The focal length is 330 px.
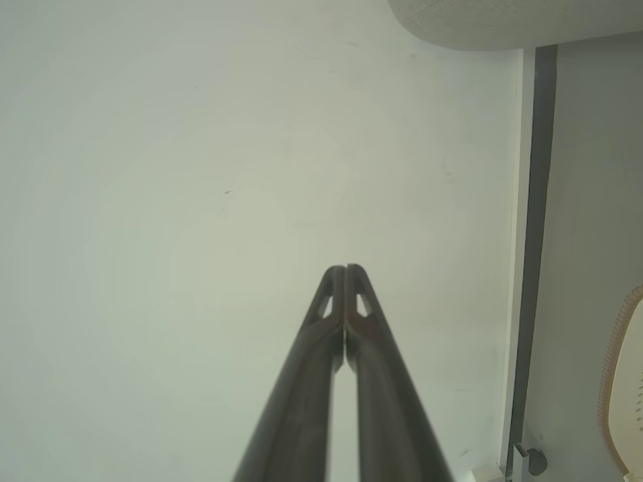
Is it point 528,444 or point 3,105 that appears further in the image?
point 528,444

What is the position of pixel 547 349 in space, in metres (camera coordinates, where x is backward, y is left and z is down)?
(-0.621, -0.473, 0.227)

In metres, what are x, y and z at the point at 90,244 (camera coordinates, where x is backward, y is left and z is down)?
(-0.571, 0.374, 0.007)

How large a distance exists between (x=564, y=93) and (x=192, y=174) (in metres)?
0.618

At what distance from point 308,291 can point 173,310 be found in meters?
0.247

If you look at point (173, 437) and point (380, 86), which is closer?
point (380, 86)

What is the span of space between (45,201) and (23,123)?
0.112 metres

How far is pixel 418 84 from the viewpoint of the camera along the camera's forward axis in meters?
0.529

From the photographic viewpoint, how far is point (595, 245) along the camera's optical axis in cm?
49.0

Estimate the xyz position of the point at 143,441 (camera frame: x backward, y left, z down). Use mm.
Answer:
(-703, 383, 430)

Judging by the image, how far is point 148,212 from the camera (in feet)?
1.848

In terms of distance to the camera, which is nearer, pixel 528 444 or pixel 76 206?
pixel 76 206

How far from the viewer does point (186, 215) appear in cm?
56.9

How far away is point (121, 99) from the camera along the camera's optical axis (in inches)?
20.05

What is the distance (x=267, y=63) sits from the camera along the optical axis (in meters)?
0.507

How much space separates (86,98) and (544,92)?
2.354 ft

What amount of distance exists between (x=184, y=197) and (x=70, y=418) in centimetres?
51.7

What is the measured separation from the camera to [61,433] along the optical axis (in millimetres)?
671

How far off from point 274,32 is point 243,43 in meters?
0.047

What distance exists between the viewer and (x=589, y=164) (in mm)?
488

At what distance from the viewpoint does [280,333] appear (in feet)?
2.137
